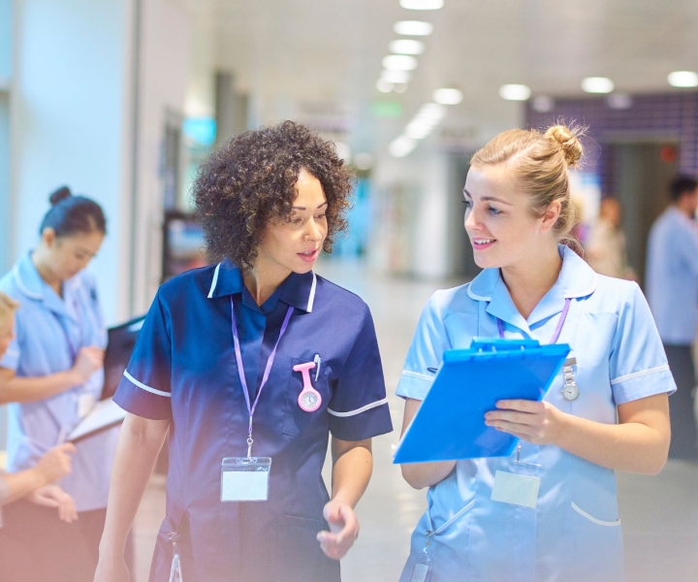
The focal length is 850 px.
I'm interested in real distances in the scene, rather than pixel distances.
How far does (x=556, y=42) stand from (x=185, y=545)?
8440mm

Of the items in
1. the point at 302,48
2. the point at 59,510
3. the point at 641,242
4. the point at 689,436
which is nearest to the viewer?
the point at 59,510

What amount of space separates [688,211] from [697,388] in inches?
75.0

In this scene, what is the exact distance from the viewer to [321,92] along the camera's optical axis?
13945 millimetres

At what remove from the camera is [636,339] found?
1.76 meters

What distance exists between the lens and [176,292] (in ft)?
5.88

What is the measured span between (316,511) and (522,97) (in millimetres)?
13015

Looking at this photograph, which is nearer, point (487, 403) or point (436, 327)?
point (487, 403)

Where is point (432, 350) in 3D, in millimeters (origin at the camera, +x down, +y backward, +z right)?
(131, -1853, 184)

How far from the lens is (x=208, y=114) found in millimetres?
16219

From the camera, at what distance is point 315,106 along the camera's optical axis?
14.1 metres

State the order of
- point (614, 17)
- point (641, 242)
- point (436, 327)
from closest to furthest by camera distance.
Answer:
point (436, 327) < point (614, 17) < point (641, 242)

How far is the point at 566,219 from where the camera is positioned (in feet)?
6.18

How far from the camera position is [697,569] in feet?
10.1

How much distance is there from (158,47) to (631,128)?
9323 mm

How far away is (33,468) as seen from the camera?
2.69 meters

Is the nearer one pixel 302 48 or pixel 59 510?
pixel 59 510

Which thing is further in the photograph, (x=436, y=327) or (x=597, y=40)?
(x=597, y=40)

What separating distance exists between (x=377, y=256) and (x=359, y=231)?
391 inches

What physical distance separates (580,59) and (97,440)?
8.95m

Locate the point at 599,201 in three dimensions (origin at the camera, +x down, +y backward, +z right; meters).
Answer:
(-1.49, -14.04, 4.16)

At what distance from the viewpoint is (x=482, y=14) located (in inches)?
308

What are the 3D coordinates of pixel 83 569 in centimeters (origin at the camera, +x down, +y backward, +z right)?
(93, -284, -89)
